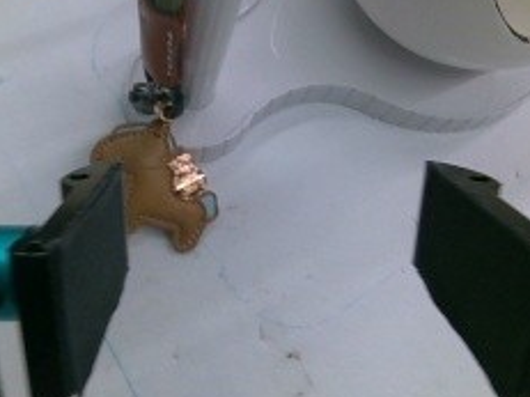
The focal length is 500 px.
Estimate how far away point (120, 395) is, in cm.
18.8
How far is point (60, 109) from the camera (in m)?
0.22
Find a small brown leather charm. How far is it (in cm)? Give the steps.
Location: (173, 203)
Edges: (118, 126), (194, 247)
Size in the image = √((194 − 118)² + (247 − 126)²) = 143 px
Real size ≈ 5.8 cm
Depth = focal length × real size / size in the image = 500 × 5.8 / 143 = 20.3 cm
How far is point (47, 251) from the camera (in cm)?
7.3
